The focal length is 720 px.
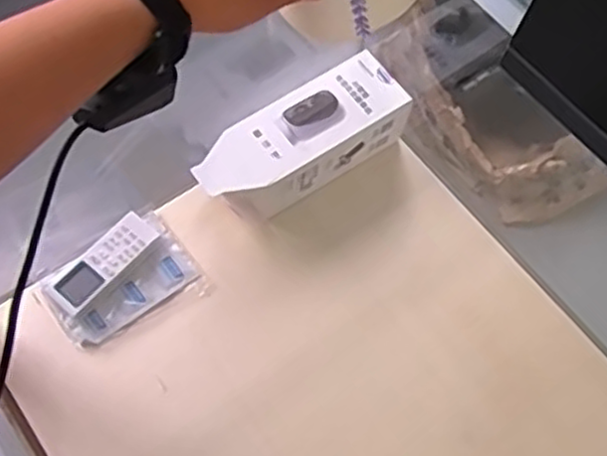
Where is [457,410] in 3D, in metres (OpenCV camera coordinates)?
(0.155, 0.185, 0.728)

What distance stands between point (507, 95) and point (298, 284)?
0.89 metres

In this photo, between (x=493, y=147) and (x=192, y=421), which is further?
(x=493, y=147)

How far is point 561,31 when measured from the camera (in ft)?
2.77

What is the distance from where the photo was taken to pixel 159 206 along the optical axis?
0.80 m

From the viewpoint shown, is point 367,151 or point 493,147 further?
point 493,147

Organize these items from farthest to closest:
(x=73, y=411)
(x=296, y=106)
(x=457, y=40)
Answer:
(x=457, y=40), (x=296, y=106), (x=73, y=411)

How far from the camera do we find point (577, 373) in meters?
0.71

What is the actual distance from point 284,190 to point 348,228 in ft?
0.28

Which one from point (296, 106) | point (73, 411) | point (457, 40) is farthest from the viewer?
point (457, 40)

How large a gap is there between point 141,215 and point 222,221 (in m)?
0.09

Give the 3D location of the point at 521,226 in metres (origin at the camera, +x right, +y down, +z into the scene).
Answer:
(0.476, -0.004, 1.567)

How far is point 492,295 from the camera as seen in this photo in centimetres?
75.9

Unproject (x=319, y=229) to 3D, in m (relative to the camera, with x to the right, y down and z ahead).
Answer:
(0.018, 0.002, 0.798)

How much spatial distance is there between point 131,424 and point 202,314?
0.13m

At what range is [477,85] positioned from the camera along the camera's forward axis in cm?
150.4

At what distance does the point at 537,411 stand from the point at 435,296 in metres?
0.15

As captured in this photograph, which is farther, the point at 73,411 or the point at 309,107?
the point at 309,107

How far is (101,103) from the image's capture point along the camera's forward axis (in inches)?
17.89

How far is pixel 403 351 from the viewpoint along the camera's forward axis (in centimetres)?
75.3

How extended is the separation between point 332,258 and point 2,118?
473mm

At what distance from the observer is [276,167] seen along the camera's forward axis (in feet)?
2.45

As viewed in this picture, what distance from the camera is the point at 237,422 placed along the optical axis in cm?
72.0
